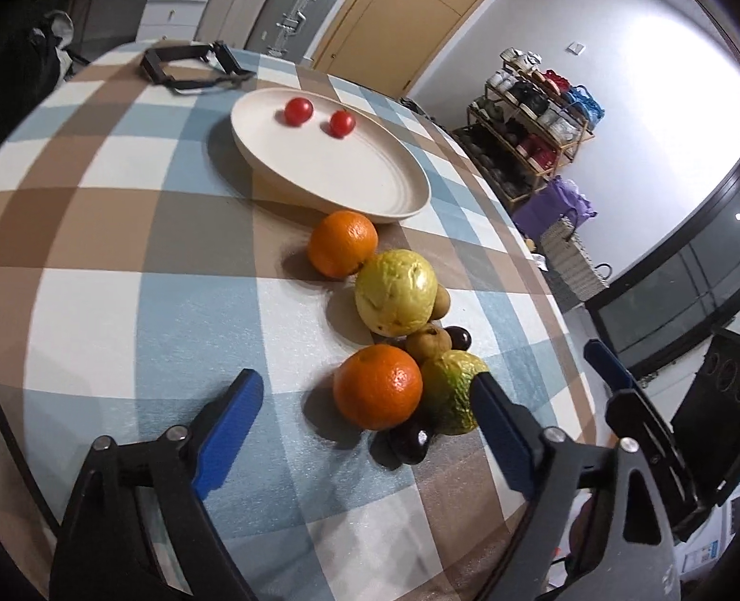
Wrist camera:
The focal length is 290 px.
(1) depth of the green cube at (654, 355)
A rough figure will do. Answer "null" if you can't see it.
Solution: null
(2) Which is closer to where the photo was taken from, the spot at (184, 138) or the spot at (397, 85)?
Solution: The spot at (184, 138).
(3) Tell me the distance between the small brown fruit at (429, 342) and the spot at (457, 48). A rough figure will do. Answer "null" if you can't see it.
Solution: 3.06 m.
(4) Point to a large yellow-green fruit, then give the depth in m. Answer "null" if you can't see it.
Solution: (396, 292), 0.17 m
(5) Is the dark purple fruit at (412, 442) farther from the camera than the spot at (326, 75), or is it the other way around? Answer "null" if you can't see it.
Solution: The spot at (326, 75).
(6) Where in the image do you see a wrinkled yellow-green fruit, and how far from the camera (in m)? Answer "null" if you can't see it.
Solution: (452, 392), 0.15 m
